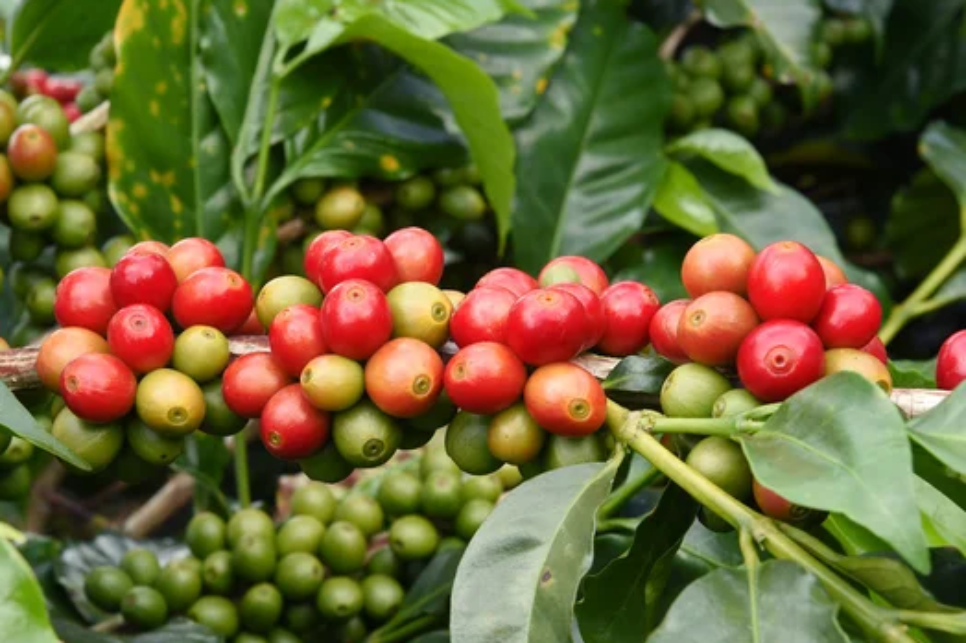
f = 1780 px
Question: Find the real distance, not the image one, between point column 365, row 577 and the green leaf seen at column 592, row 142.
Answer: roughly 5.3 inches

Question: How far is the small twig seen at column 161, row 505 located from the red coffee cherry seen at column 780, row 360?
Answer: roughly 11.1 inches

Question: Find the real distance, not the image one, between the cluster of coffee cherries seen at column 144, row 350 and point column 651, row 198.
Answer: roughly 7.5 inches

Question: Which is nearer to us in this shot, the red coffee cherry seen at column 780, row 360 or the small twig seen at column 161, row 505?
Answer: the red coffee cherry

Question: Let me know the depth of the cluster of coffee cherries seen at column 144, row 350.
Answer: roughly 11.6 inches

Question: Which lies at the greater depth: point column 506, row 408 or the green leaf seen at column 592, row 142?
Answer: the green leaf seen at column 592, row 142

